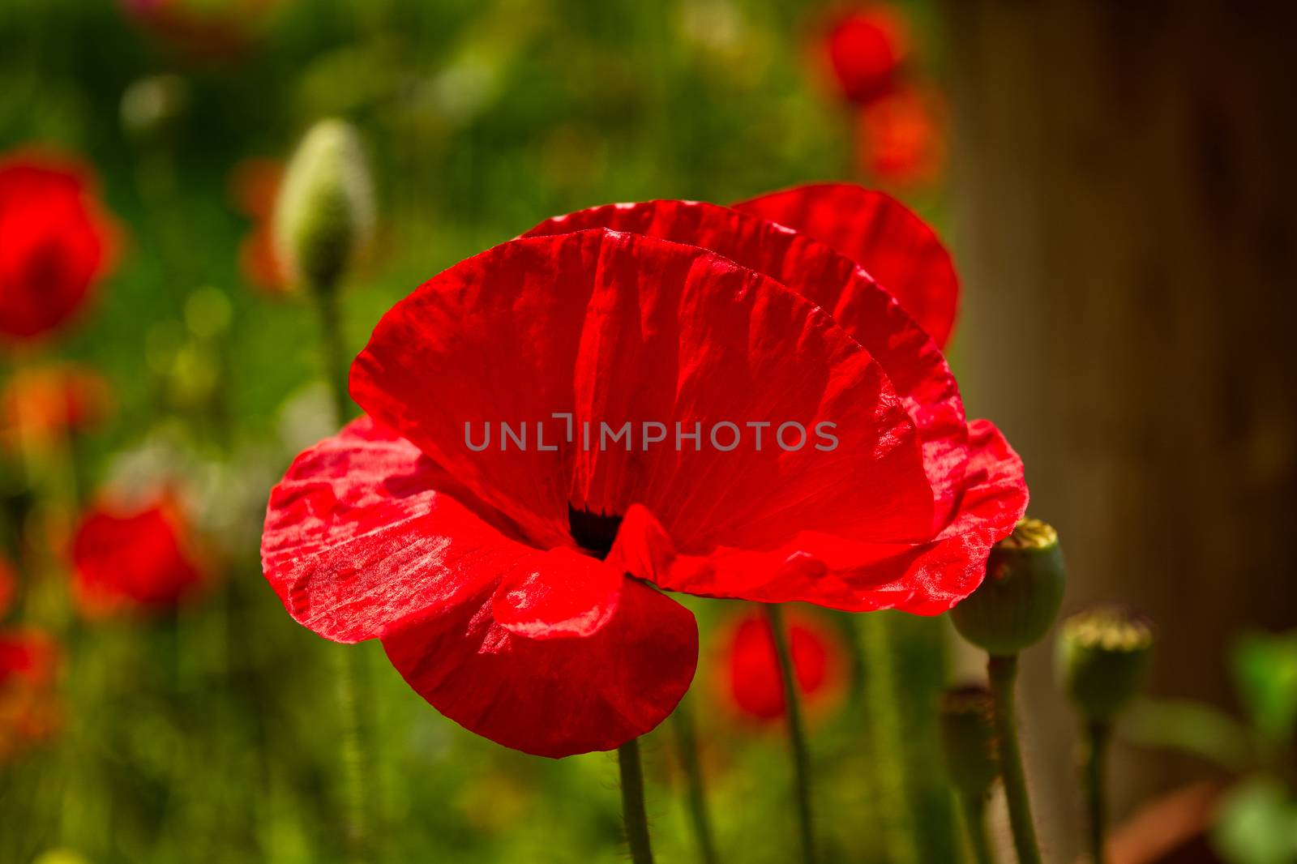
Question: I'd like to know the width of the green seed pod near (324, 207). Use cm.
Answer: 1.3

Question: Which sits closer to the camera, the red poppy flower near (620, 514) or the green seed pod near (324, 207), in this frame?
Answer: red poppy flower

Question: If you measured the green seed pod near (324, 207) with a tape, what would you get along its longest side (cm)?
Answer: 2.3

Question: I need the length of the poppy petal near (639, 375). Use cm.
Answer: 5.2

